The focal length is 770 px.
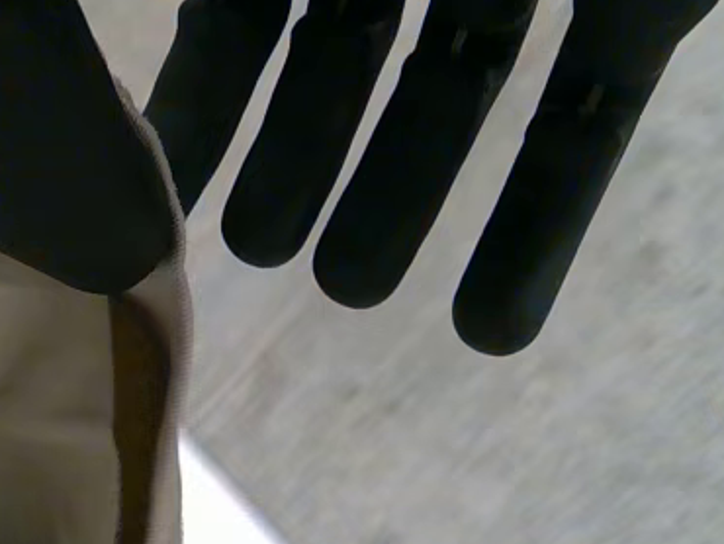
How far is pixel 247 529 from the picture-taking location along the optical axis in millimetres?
618

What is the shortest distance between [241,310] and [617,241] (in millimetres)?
321

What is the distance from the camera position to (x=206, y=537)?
0.566m

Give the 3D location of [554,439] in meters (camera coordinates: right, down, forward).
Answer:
(0.148, 0.131, 0.617)

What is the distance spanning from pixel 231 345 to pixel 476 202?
253 millimetres

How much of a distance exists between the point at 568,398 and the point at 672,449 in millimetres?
79

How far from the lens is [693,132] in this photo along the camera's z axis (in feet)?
1.947

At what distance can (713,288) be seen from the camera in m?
0.585

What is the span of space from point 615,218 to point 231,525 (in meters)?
0.381

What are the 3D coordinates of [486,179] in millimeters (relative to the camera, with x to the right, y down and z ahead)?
(98, -74, 650)

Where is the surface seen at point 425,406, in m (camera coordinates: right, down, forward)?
(0.052, 0.113, 0.654)

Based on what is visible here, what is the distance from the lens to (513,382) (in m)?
0.630

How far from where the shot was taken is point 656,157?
602 millimetres

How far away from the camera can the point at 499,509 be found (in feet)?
2.060

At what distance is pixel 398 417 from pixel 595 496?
0.164m

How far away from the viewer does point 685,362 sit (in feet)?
1.932

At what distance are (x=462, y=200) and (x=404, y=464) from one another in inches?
8.89

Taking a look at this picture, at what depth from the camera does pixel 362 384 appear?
0.673 metres
